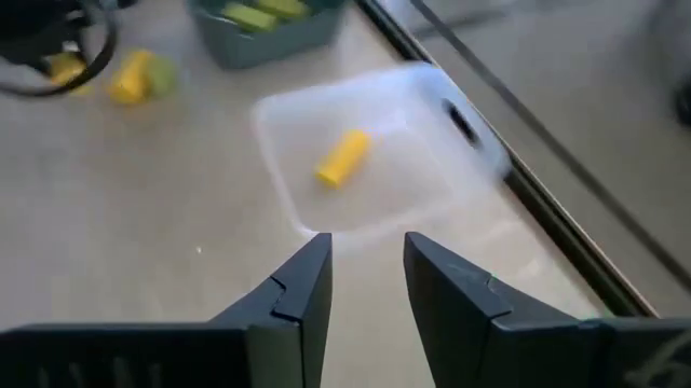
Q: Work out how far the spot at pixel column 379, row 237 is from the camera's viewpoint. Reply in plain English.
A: The spot at pixel column 379, row 237 appears at a camera distance of 341 mm.
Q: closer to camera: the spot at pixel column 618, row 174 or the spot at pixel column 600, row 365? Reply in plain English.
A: From the camera's viewpoint, the closer of the spot at pixel column 618, row 174 and the spot at pixel column 600, row 365 is the spot at pixel column 600, row 365.
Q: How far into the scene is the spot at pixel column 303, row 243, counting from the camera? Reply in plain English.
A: Along the camera's viewing axis, the spot at pixel column 303, row 243 is 329 mm out.
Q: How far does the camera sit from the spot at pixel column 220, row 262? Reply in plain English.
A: The depth of the spot at pixel column 220, row 262 is 311 mm.
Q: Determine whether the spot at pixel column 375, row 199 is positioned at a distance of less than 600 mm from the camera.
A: yes
